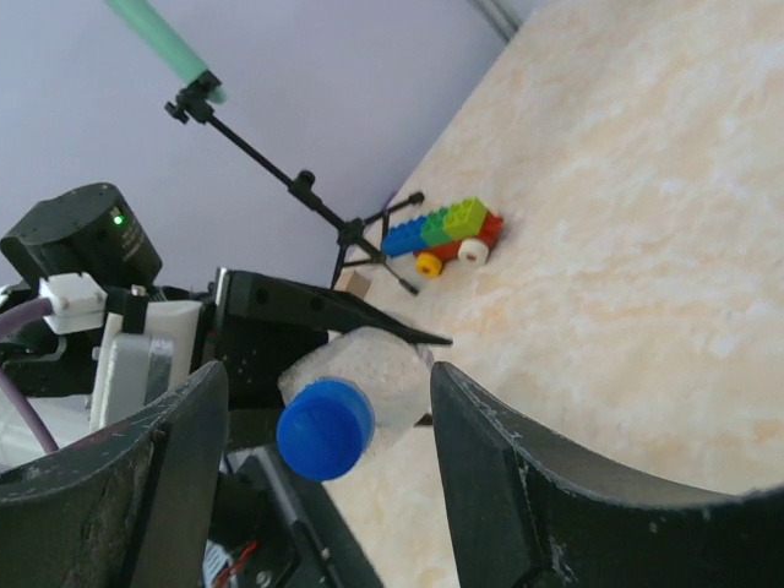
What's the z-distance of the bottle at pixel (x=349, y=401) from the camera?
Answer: 17.6 centimeters
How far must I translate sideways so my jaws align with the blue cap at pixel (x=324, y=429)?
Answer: 0.3 centimeters left
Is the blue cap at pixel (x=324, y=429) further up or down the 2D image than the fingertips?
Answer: down
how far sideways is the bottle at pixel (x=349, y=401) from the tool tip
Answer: 0.6 centimeters right
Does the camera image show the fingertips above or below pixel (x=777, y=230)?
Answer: below
